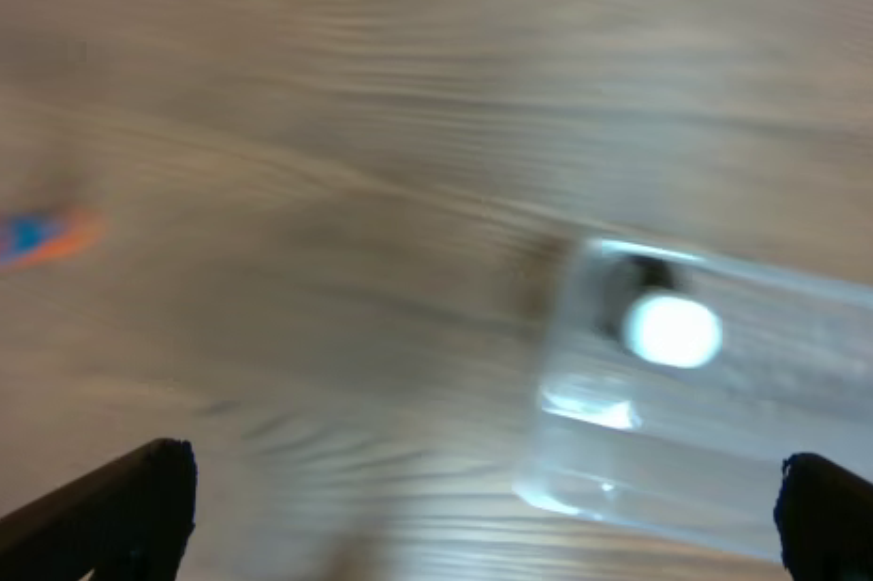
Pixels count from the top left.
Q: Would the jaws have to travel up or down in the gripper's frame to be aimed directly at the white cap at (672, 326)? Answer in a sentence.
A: Go down.
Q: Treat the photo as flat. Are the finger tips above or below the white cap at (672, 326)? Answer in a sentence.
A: The finger tips appear below the white cap at (672, 326) in the photo.
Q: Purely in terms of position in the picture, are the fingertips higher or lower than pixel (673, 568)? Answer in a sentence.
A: The fingertips are higher in the picture.
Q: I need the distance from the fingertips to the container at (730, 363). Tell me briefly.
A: 31.7 cm away.
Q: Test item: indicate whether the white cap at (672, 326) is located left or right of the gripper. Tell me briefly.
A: Right, judging by the image.
